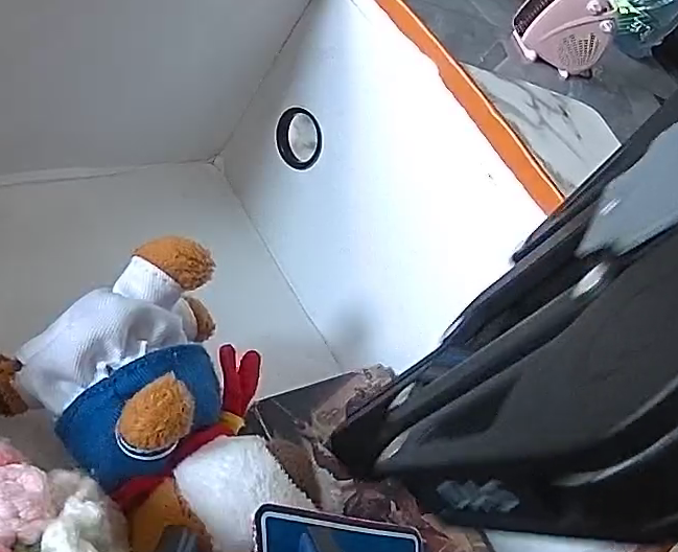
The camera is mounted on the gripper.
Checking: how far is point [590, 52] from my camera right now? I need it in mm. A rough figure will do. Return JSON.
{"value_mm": 1827}
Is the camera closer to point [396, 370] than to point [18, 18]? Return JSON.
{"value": false}
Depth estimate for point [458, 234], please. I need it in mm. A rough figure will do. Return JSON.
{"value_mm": 246}
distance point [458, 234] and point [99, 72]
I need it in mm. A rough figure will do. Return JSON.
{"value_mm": 127}
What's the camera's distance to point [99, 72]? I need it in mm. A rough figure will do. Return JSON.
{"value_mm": 243}
